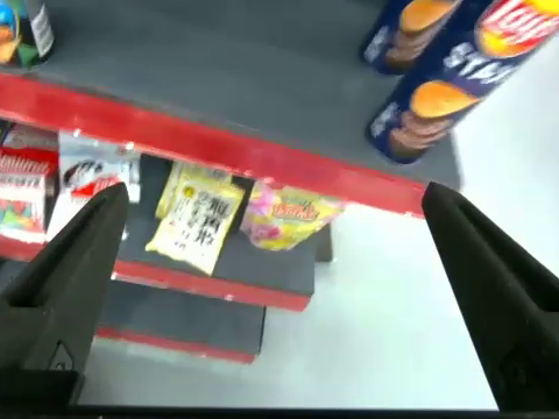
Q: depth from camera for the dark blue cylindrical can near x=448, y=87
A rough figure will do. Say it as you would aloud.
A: Thirty-two centimetres.
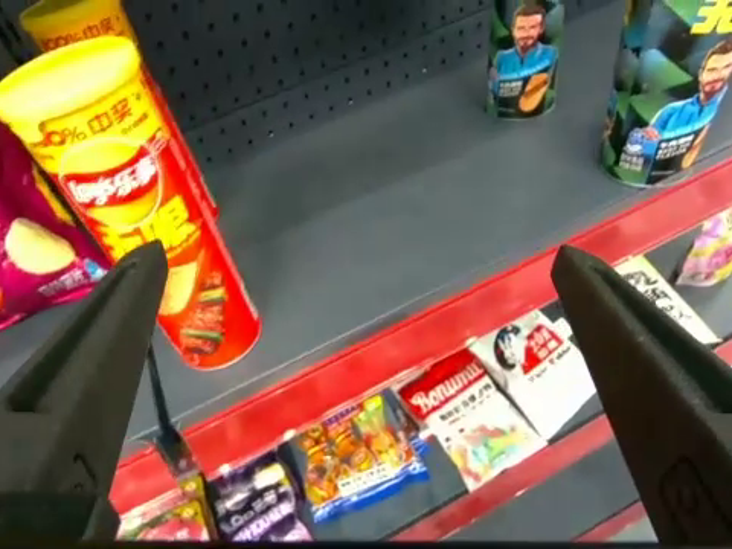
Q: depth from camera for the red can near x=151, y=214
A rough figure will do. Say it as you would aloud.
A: Twenty-five centimetres.
